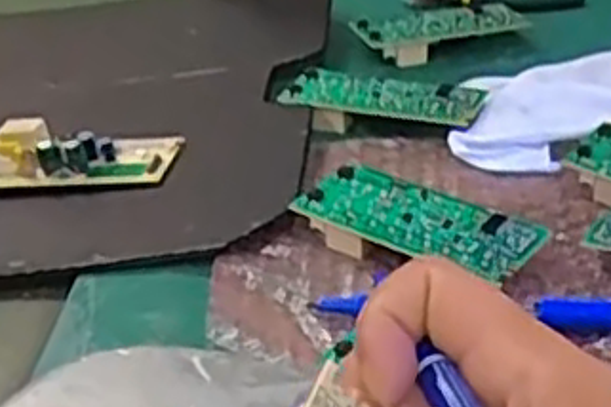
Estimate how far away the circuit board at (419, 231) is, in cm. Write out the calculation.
Edges: (313, 186), (533, 256)
Physical size ≈ 10.4 cm
Size in pixels = √((533 - 313)² + (256 - 186)²) = 231 px
Focal length ≈ 1080 px
Distance = focal length · physical size / size in pixels = 1080 · 10.4 / 231 = 48.6 cm
